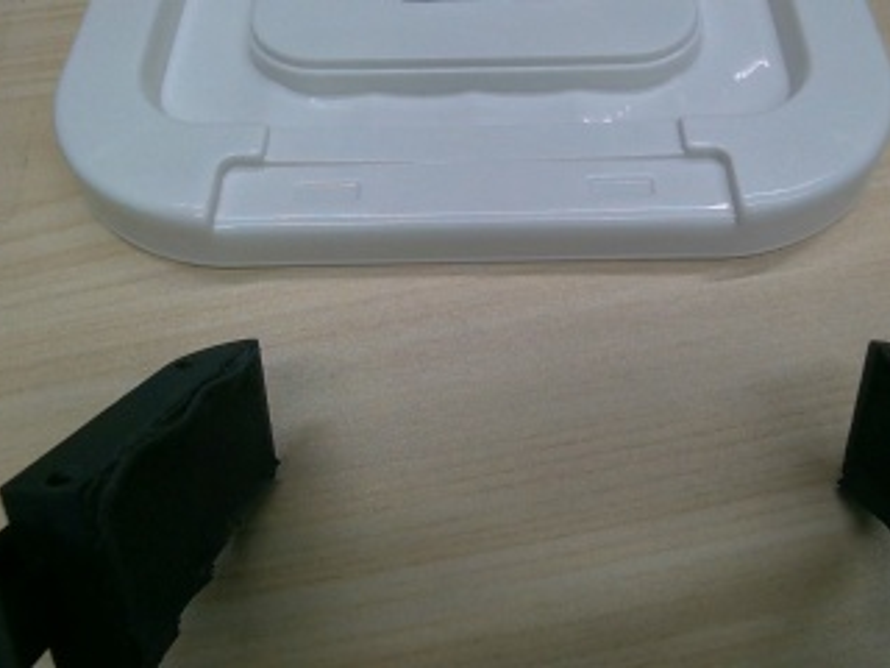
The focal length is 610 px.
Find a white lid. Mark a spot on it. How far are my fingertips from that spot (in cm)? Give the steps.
Where the fingertips would meet: pixel (555, 374), depth: about 11.4 cm
White lid: pixel (471, 126), depth: about 12.2 cm
Ahead = object depth - fingertip depth = 12.2 - 11.4 = 0.8 cm
Right of the fingertips: about -1.6 cm
Down from the fingertips: about -4.9 cm
Distance = sqrt(ahead^2 + right^2 + down^2) = sqrt(0.8^2 + (-1.6)^2 + (-4.9)^2) = 5.2 cm
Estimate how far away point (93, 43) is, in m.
0.125
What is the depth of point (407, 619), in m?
0.090
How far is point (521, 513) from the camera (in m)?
0.097
